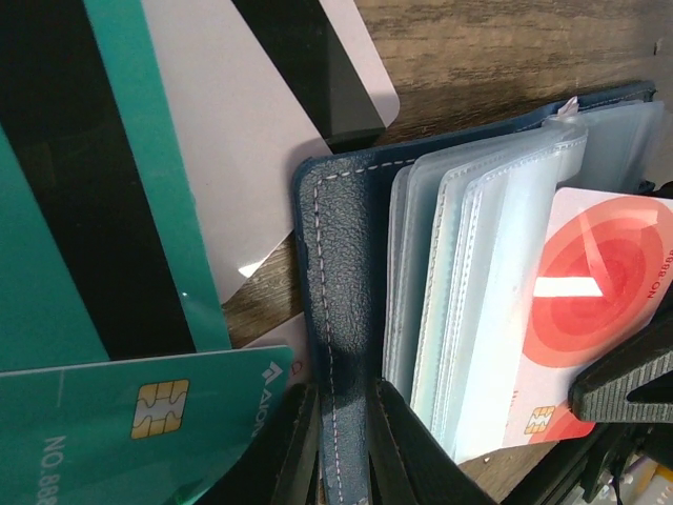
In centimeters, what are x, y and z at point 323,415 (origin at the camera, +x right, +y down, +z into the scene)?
(-0.4, 3.7, 9.5)

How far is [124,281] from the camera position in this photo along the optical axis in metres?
0.06

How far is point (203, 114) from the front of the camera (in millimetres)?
60

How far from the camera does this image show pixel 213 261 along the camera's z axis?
2.74 inches

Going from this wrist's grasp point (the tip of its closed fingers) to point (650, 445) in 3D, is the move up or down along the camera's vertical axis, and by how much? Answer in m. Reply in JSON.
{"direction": "down", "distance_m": 0.130}

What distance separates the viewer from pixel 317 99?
0.233ft

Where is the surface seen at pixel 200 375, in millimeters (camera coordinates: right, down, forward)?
(-25, 21, 74)

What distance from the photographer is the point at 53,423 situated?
0.200 ft

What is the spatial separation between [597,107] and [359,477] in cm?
13.0

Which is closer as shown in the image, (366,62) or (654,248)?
(366,62)

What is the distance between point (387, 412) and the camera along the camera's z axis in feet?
0.25

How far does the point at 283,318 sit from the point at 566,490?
341 mm

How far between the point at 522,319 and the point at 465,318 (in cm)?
2.1

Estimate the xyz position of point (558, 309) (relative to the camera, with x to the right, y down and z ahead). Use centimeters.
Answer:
(5.8, 1.4, 10.9)

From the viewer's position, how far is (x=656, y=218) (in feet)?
0.35

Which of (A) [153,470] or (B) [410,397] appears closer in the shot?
(A) [153,470]

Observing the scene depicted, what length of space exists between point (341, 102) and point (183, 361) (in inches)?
2.11

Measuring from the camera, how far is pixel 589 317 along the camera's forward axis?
0.11 m

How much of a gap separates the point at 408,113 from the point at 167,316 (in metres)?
0.06

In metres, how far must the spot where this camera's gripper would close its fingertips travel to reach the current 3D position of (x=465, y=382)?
0.03

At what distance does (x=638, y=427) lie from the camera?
0.35m

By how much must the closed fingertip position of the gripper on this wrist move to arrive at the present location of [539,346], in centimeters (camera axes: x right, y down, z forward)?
(5.5, -1.0, 1.8)

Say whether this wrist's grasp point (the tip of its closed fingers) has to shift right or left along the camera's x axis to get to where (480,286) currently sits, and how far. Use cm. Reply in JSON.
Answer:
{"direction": "right", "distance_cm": 2.8}

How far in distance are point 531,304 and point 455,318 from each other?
25mm

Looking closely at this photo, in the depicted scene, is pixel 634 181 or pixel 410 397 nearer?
pixel 410 397

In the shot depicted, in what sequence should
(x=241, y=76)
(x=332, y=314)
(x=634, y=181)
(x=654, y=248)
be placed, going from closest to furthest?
1. (x=241, y=76)
2. (x=332, y=314)
3. (x=654, y=248)
4. (x=634, y=181)

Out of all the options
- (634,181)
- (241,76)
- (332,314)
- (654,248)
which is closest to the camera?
(241,76)
